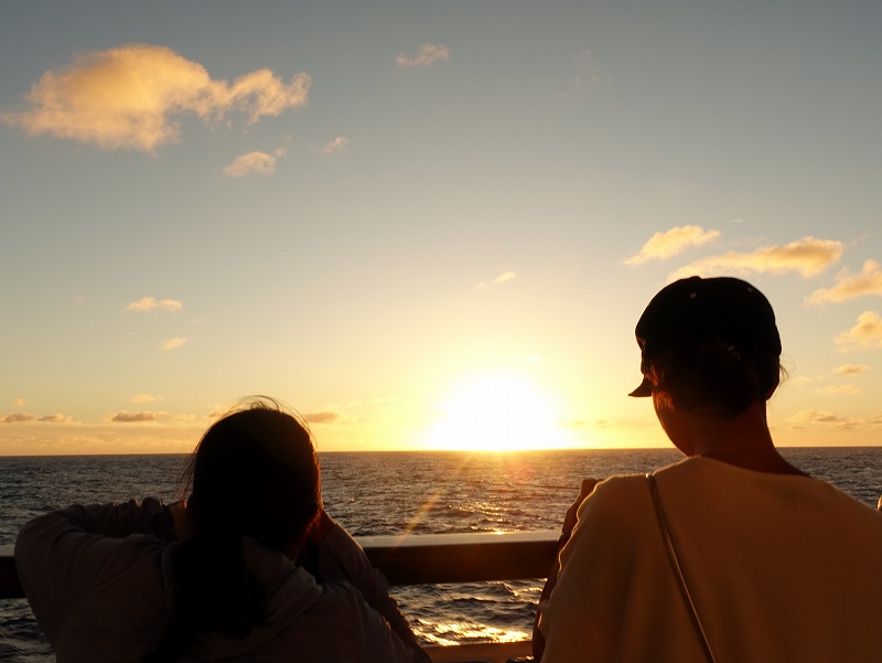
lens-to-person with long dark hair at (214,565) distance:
5.8 feet
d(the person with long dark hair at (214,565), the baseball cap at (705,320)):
2.5 feet
